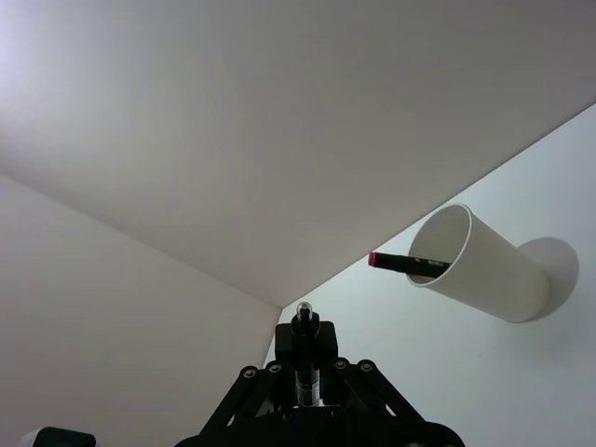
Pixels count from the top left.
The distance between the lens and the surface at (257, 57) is 46 cm.
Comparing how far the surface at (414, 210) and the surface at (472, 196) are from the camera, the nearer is the surface at (472, 196).
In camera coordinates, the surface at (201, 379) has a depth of 88 cm.
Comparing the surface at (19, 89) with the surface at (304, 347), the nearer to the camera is the surface at (304, 347).
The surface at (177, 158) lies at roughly 66 cm from the camera.
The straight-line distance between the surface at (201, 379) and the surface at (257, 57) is 75 cm.
